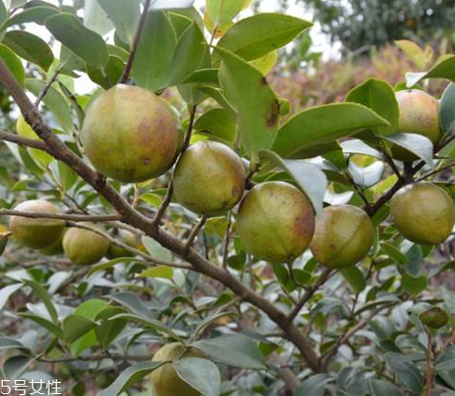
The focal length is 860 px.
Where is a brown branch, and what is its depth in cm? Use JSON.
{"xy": [171, 183], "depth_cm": 38.9}
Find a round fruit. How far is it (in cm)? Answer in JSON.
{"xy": [130, 134], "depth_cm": 33.7}
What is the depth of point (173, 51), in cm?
36.4
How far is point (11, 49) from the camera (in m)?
0.42
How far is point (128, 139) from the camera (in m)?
0.34
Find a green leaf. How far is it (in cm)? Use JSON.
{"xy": [323, 127], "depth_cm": 36.4}
